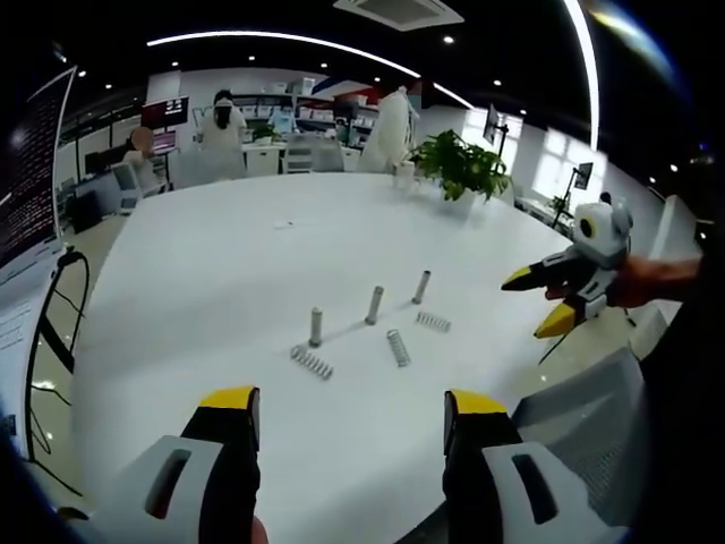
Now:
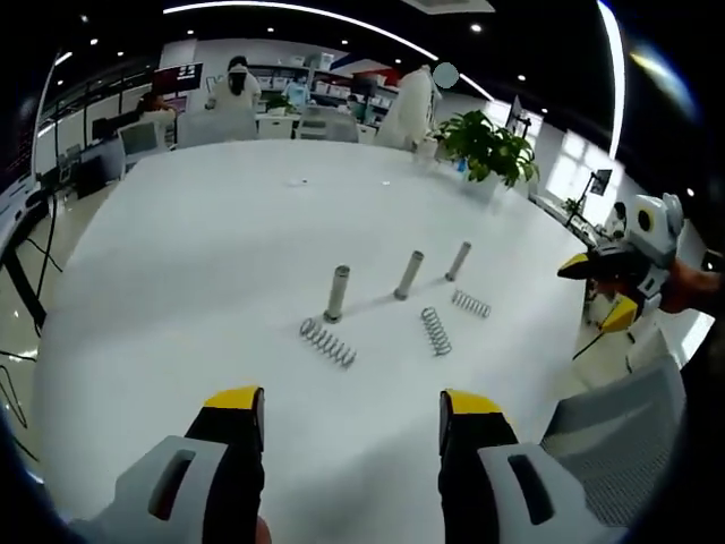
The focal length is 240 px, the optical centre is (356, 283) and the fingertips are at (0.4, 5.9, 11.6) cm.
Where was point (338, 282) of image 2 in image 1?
[315, 319]
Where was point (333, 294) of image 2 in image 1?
[313, 327]
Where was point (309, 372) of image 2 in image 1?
[299, 384]
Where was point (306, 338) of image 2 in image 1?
[295, 360]
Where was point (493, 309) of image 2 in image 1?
[453, 324]
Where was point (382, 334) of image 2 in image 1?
[354, 353]
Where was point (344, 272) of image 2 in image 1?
[319, 312]
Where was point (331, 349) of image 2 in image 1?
[314, 367]
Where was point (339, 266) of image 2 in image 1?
[314, 308]
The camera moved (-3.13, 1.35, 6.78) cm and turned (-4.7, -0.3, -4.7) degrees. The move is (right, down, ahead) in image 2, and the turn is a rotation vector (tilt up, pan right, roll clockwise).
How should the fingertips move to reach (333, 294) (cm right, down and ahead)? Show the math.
Match in image 1: (313, 327)
Lens distortion: too large to triangulate
Estimated depth ≈ 19.8 cm
Right of the camera = (x - centre x) × depth / focal length = (333 - 356) × 19.8 / 240 = -1.9 cm
Down from the camera = (y - centre y) × depth / focal length = (294 - 283) × 19.8 / 240 = 0.9 cm
From the fingertips = (right, down, depth) - fingertips = (-1.9, 0.9, 19.8) - (0.4, 5.9, 11.6) = (-2.3, -5.0, 8.2) cm
Between the fingers? no
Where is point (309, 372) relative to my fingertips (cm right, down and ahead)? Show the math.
Match in image 1: (299, 384)
Lens distortion: too large to triangulate
Estimated depth ≈ 17.7 cm
Right of the camera ≈ -3.7 cm
Down from the camera ≈ 7.0 cm
From the fingertips = (right, down, depth) - fingertips = (-3.7, 7.0, 17.7) - (0.4, 5.9, 11.6) = (-4.1, 1.1, 6.1) cm
Between the fingers? no
